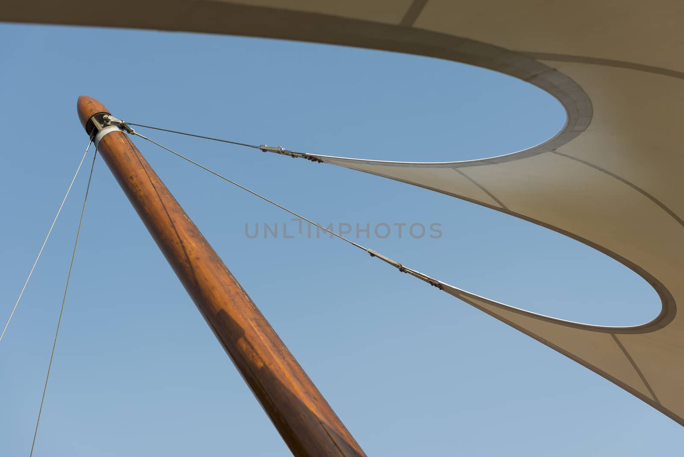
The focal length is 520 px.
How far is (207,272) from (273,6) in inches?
95.0

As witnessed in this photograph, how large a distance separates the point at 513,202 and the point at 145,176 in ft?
14.7

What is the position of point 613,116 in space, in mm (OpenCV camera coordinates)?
(2193, -907, 4172)

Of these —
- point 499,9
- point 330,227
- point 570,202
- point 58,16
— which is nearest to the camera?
point 58,16

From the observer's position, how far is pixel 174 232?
4250 mm

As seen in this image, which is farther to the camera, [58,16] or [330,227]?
[330,227]

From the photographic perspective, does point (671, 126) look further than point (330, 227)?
No

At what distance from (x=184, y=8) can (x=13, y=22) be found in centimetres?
55

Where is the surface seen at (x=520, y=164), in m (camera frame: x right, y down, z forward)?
(1.95, -0.70, 5.64)

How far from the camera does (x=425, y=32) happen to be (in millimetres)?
2412

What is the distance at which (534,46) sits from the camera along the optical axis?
116 inches

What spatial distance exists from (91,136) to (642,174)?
5.57m

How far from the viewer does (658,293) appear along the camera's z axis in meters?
6.59

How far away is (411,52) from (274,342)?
2.22 meters

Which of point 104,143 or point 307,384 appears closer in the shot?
point 307,384

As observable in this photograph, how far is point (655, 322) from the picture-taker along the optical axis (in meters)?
6.68

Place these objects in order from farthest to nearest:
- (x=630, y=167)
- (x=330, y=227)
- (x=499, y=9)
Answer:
(x=330, y=227) → (x=630, y=167) → (x=499, y=9)

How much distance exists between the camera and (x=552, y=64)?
10.7 feet

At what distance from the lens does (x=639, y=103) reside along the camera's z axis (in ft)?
12.9

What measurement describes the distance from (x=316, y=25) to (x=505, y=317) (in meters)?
6.78

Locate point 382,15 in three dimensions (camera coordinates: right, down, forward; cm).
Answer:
(18, -92, 222)

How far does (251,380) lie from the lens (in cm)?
355

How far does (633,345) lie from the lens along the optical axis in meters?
7.30
